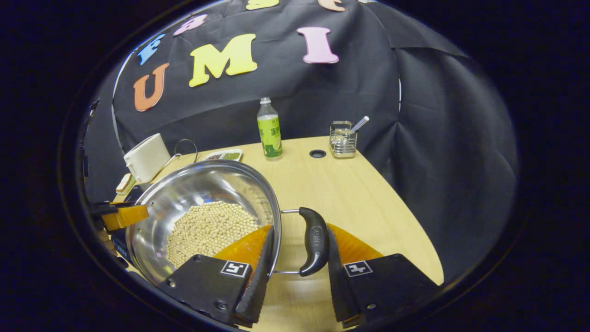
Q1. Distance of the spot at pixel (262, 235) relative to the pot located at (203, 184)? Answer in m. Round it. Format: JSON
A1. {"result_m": 0.18}

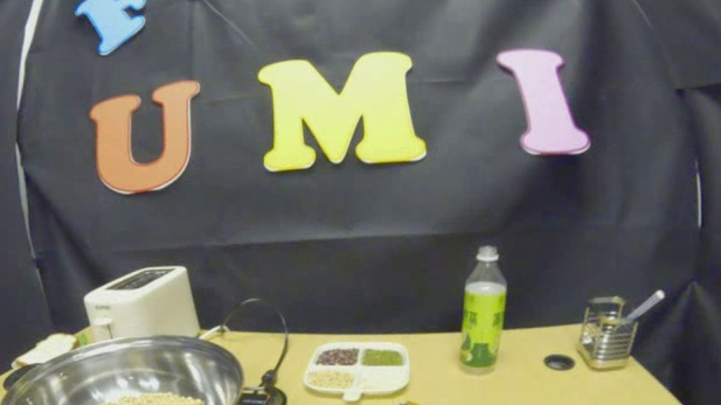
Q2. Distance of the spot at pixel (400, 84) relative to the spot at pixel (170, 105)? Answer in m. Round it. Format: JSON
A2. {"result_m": 0.55}

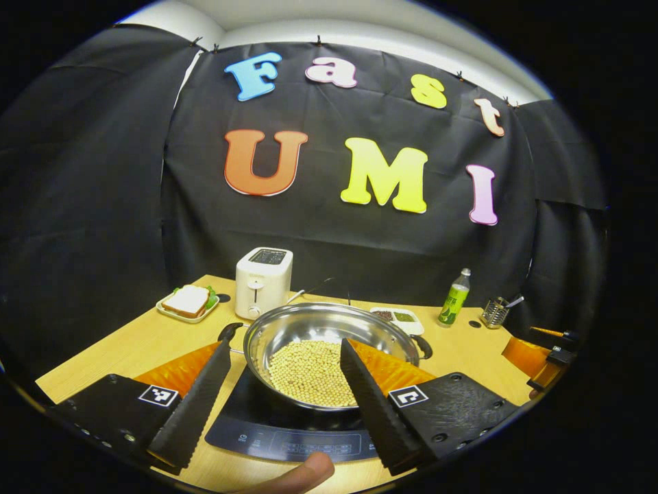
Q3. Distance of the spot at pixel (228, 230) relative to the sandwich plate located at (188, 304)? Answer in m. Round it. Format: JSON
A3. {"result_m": 0.39}

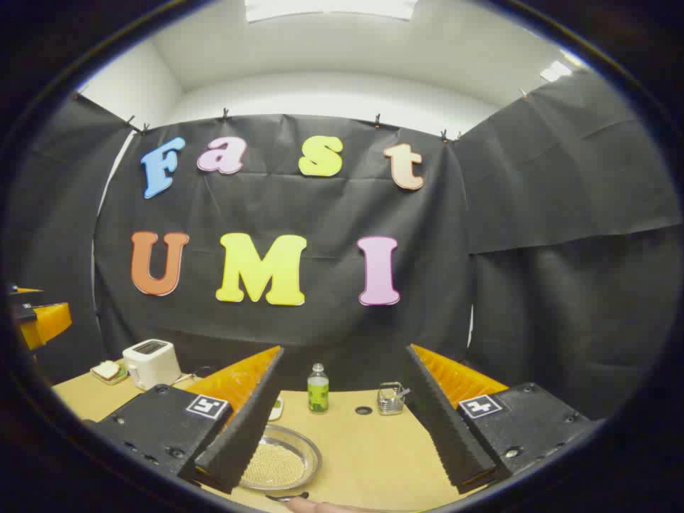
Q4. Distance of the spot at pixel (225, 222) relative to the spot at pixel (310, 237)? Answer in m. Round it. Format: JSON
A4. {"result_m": 0.37}

